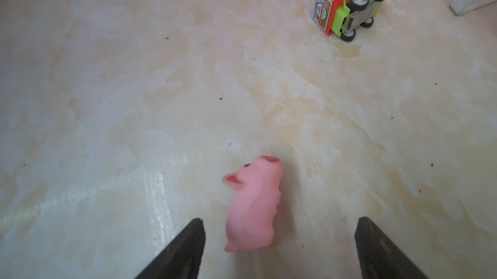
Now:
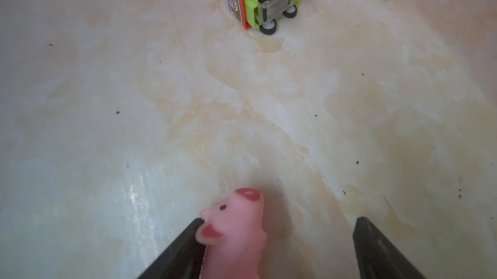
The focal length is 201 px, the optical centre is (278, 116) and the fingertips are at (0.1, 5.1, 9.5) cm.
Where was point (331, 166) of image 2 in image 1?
[407, 165]
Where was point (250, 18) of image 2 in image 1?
[336, 26]
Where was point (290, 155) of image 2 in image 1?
[369, 151]
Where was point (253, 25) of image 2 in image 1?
[337, 32]
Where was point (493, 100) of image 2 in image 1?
out of view
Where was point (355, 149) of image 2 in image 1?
[429, 152]
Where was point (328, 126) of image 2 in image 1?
[403, 128]
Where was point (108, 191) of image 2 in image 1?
[215, 163]
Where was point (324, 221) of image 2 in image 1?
[401, 214]
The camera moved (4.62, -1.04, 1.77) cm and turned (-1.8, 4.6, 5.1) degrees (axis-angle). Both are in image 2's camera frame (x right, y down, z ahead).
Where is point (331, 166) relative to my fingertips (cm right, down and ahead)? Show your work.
Same point in image 1: (407, 165)
Lens distortion: small
Corrected for the turn = (407, 165) rotated by (1.8, -4.6, -5.1) degrees = (388, 146)
Parallax in x = 388 − 331 = 57 px
Pixels from centre = 388 − 278 = 110 px
Depth = (focal length × move right − pixels from centre × move ahead) ÷ parallax = (201 × 4.62 − 110 × 1.77) ÷ 57 = (928.62 − 194.7) ÷ 57 = 733.92 ÷ 57 = 12.9 cm
Right of the camera ≈ 3.4 cm
Down from the camera ≈ 3.0 cm
From the fingertips = (right, down, depth) − fingertips = (3.4, 3.0, 12.9) − (0.1, 5.1, 9.5) = (3.3, -2.1, 3.4) cm
Between the fingers? no
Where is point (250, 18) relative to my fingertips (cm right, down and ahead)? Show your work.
Same point in image 1: (336, 26)
Lens distortion: small
Corrected for the turn = (336, 26) rotated by (1.8, -4.6, -5.1) degrees = (311, 16)
Parallax in x = 311 − 250 = 61 px
Pixels from centre = 311 − 278 = 33 px
Depth = (focal length × move right − pixels from centre × move ahead) ÷ parallax = (201 × 4.62 − 33 × 1.77) ÷ 61 = (928.62 − 58.41) ÷ 61 = 870.21 ÷ 61 = 14.3 cm
Right of the camera ≈ -2.0 cm
Down from the camera ≈ -6.5 cm
From the fingertips = (right, down, depth) − fingertips = (-2.0, -6.5, 14.3) − (0.1, 5.1, 9.5) = (-2.1, -11.6, 4.8) cm
Between the fingers? no
